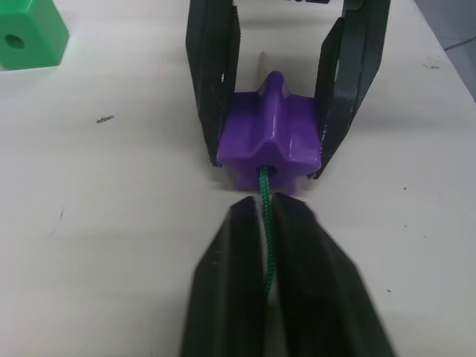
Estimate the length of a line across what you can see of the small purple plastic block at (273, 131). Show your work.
Real size ~ 3.1 cm
Edges: (223, 128), (319, 135)
Size in pixels = sqrt((319 - 223)**2 + (135 - 128)**2) = 96 px
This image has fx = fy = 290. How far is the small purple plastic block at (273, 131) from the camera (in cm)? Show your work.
Distance = focal length * real size / size in pixels = 290 * 3.1 / 96 = 9.4 cm
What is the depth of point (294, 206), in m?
0.085
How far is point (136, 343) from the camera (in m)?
0.079
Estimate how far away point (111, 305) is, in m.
0.085
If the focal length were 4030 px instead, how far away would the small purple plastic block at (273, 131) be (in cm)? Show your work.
Distance = focal length * real size / size in pixels = 4030 * 3.1 / 96 = 130.1 cm
